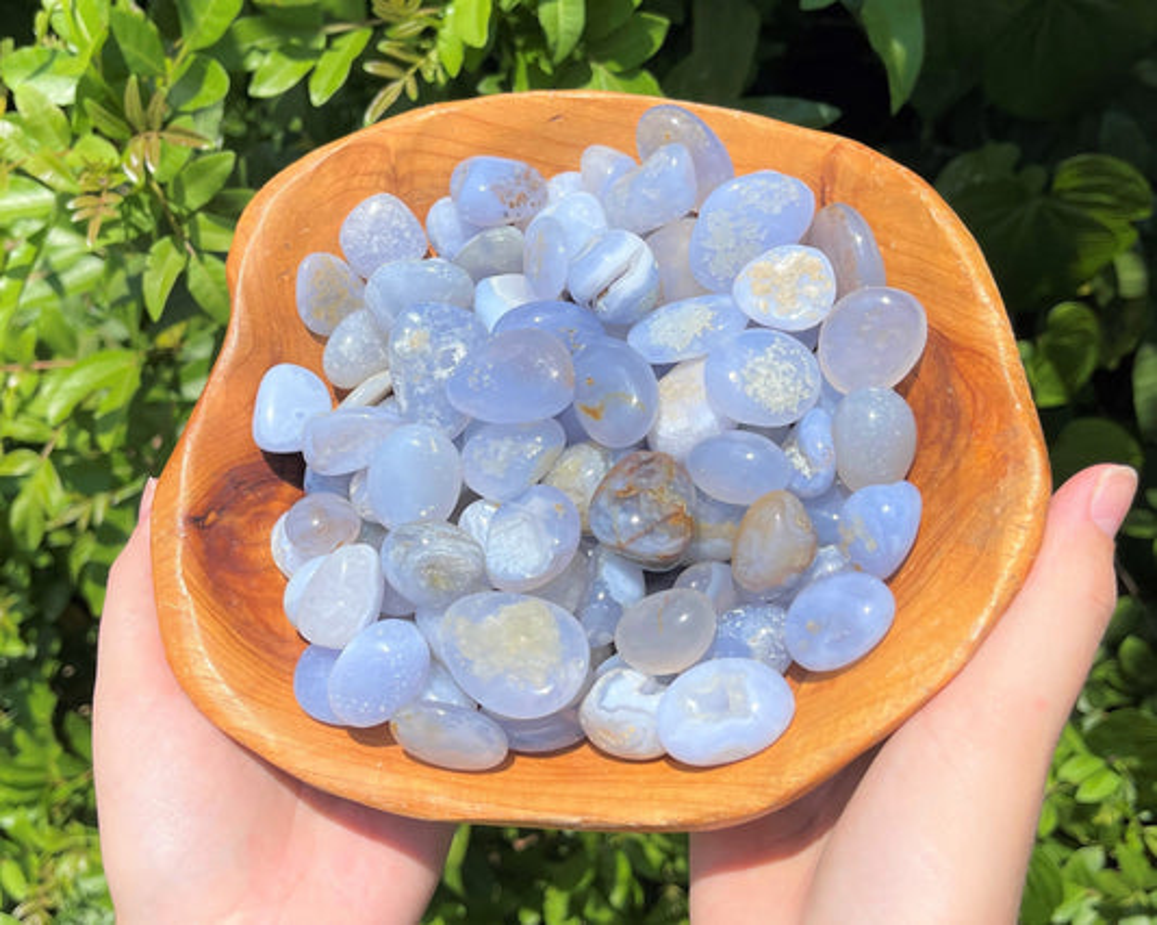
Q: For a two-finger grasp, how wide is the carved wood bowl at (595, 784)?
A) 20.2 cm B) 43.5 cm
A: A
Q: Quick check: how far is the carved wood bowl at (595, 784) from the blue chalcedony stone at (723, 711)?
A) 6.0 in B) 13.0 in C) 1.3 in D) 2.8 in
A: C
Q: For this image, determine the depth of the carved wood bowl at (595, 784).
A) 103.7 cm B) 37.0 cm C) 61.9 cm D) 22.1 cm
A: B
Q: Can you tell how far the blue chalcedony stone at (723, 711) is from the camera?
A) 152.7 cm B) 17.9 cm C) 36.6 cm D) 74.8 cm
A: C
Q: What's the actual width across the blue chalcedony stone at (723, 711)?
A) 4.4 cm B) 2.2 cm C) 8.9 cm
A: B
